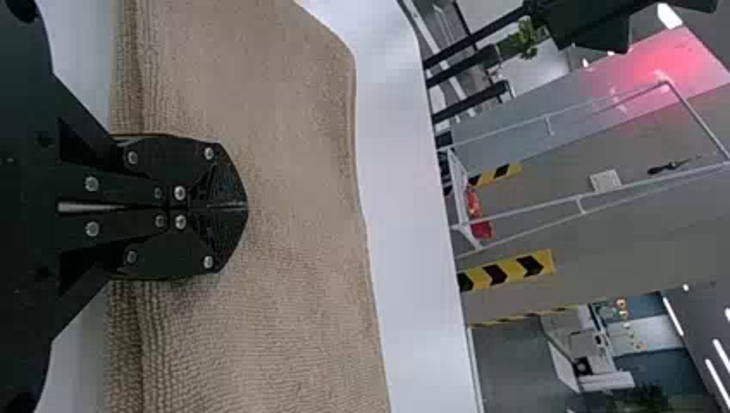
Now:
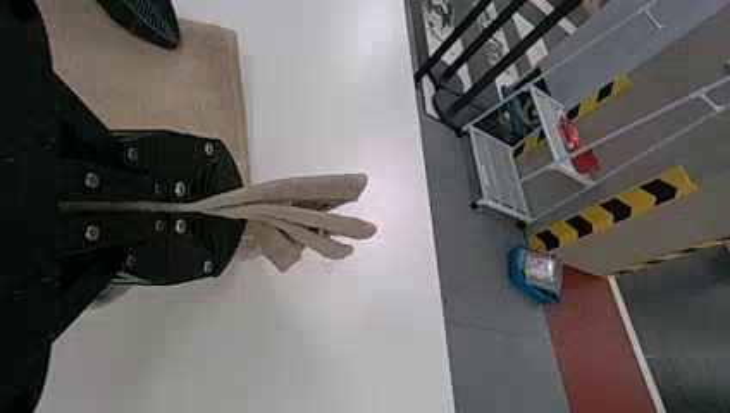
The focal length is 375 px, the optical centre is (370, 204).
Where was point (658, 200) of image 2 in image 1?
[527, 273]
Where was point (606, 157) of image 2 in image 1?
[497, 229]
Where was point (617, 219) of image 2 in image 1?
[493, 282]
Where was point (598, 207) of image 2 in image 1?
[481, 269]
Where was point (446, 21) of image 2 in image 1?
hidden
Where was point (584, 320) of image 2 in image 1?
hidden
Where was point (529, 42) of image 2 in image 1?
[456, 111]
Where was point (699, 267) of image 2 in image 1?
[522, 324]
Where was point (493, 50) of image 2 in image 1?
hidden
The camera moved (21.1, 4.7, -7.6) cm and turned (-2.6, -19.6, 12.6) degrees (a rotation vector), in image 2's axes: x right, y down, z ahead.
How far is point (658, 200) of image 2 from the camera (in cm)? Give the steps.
Same point in image 1: (527, 273)
Lens distortion: small
Corrected for the turn = (527, 273) rotated by (2.6, 19.6, -12.6) degrees = (722, 210)
Disparity in x = 722 - 658 = 64 px
Pixels from centre = 722 - 370 = 352 px
Depth = (focal length · move right - pixels from centre · move ahead) / disparity = (375 · 21.1 - 352 · (-7.6)) / 64 = (7912.5 - (-2675.2)) / 64 = 10587.7 / 64 = 165.4 cm
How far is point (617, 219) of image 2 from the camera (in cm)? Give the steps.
Same point in image 1: (493, 282)
Lens distortion: small
Corrected for the turn = (493, 282) rotated by (2.6, 19.6, -12.6) degrees = (674, 228)
Disparity in x = 674 - 617 = 57 px
Pixels from centre = 674 - 370 = 304 px
Depth = (focal length · move right - pixels from centre · move ahead) / disparity = (375 · 21.1 - 304 · (-7.6)) / 57 = (7912.5 - (-2310.4)) / 57 = 10222.9 / 57 = 179.3 cm
